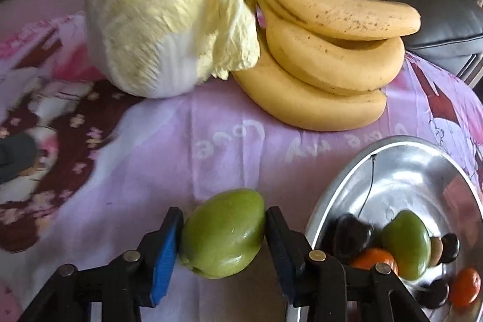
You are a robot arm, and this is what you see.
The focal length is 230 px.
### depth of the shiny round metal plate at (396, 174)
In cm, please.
Approx. 15.0 centimetres.

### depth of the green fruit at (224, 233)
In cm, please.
Approx. 9.9 centimetres.

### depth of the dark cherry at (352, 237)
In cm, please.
Approx. 11.8 centimetres.

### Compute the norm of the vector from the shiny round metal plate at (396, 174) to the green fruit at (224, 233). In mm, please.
Approx. 154 millimetres.

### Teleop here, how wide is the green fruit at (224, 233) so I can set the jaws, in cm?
Approx. 4.0 centimetres.

